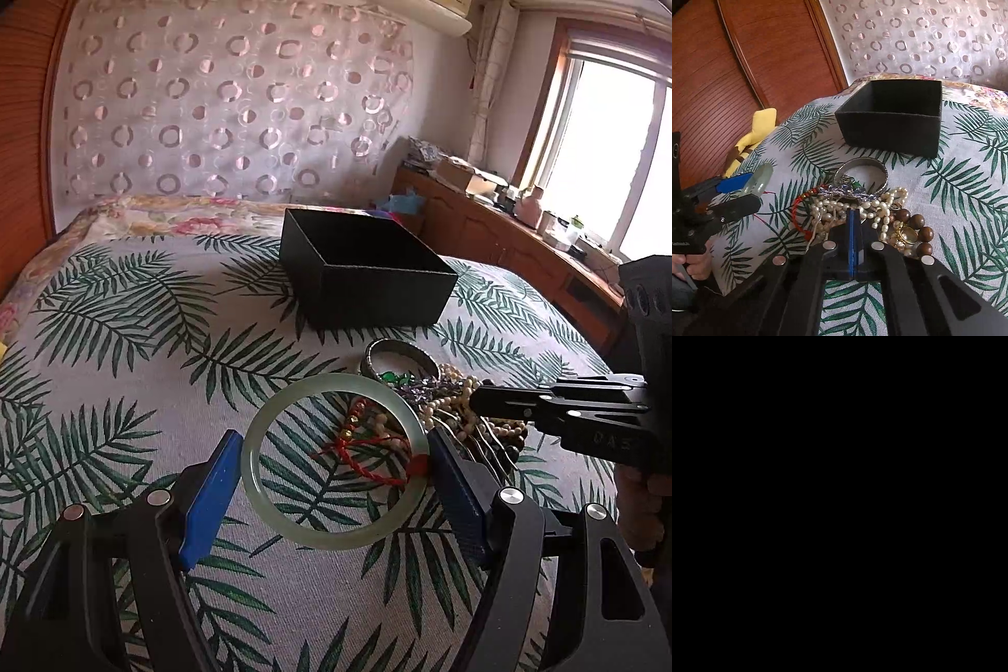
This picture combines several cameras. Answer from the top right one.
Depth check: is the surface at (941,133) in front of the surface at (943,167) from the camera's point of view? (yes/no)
No
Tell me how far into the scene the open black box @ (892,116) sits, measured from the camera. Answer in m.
0.155
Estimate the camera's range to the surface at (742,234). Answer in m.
0.185
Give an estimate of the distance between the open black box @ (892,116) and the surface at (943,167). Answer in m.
0.081
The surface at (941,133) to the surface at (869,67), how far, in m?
2.155
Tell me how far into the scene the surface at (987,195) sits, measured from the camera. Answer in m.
0.107
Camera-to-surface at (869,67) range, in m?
1.856
